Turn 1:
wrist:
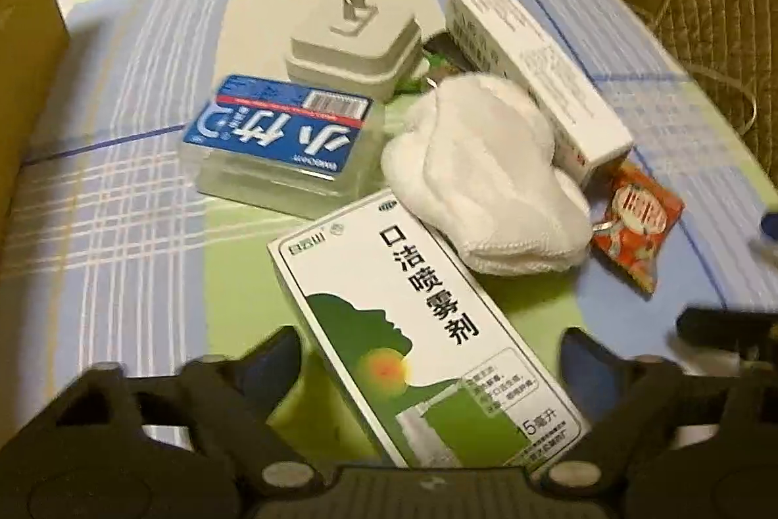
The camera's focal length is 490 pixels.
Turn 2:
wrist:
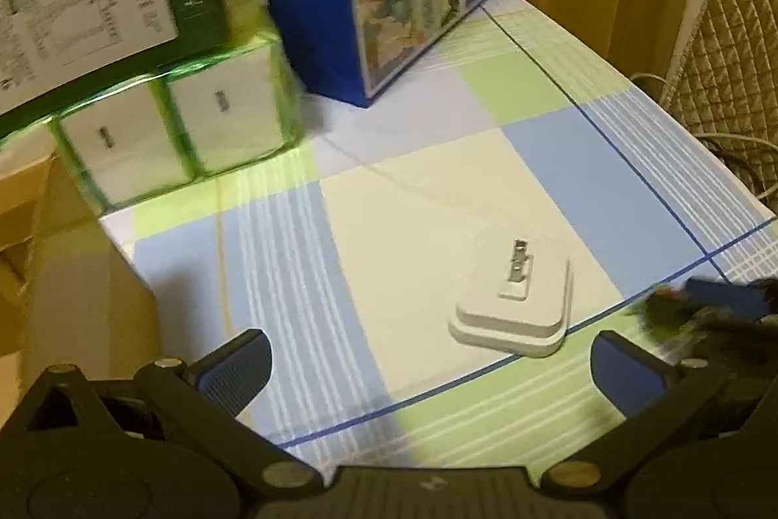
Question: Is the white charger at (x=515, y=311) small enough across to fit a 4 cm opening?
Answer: Nope.

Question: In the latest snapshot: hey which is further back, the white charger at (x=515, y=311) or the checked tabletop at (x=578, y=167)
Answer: The checked tabletop.

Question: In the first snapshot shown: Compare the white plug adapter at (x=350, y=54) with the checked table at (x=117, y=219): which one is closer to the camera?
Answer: The checked table.

